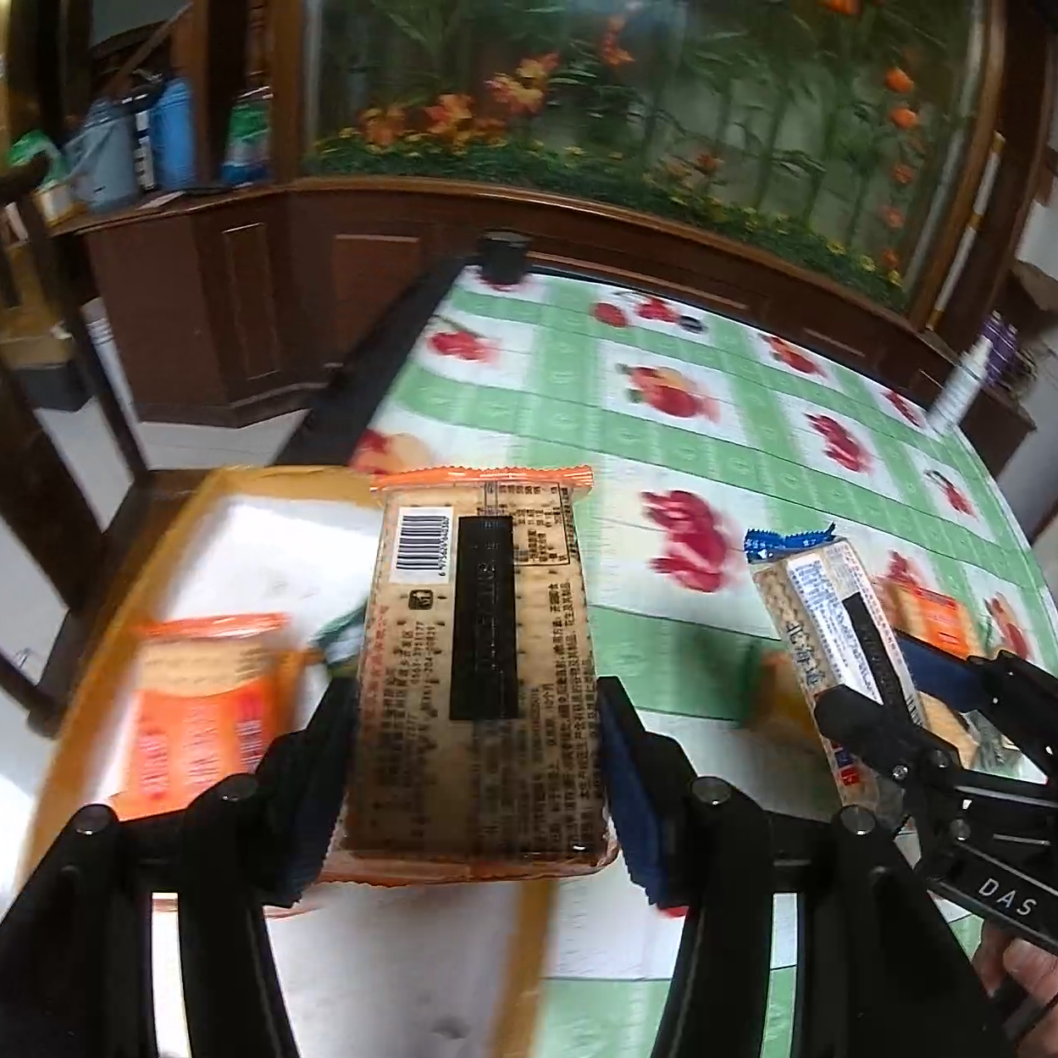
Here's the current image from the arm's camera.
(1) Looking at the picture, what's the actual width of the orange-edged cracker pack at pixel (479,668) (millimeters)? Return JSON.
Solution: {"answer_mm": 52}
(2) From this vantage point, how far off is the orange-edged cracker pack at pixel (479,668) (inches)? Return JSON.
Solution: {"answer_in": 4.4}
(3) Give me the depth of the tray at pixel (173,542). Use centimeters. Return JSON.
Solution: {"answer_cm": 22.2}
